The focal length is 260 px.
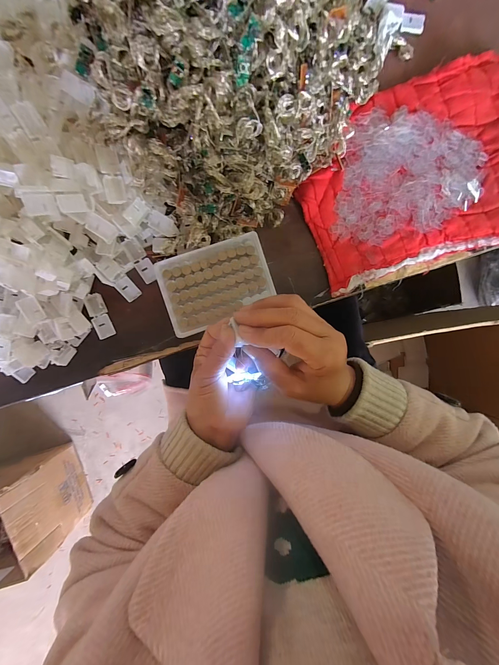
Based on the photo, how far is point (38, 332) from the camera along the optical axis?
309 millimetres

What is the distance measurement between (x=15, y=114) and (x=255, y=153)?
9.10 inches

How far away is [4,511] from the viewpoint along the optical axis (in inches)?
28.98

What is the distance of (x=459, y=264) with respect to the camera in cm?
111.1

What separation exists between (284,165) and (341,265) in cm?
13.1

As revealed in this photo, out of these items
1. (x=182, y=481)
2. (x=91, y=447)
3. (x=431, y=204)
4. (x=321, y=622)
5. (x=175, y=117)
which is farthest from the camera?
(x=91, y=447)

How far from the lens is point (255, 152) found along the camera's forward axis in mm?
277

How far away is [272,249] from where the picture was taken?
0.34 meters

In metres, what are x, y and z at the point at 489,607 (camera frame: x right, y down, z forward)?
(0.129, 0.149, 0.142)

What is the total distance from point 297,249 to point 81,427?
1122 millimetres

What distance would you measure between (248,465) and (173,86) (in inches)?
13.26

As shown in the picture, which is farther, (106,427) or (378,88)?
(106,427)

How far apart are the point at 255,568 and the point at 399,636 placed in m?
0.09

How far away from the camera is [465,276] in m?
1.09

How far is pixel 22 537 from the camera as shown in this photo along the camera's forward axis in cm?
76.0

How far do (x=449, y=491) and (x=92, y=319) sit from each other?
376 mm

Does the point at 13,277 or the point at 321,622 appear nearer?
the point at 321,622

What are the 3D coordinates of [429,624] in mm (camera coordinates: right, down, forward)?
(84, 136, 123)

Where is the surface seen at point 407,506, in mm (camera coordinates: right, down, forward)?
(105, 116, 175)

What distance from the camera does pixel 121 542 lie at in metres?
0.27

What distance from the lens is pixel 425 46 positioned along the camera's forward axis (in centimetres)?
33.1

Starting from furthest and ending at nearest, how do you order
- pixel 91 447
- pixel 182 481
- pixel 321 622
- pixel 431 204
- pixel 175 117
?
pixel 91 447, pixel 431 204, pixel 182 481, pixel 175 117, pixel 321 622

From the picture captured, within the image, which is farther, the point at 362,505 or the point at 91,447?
the point at 91,447
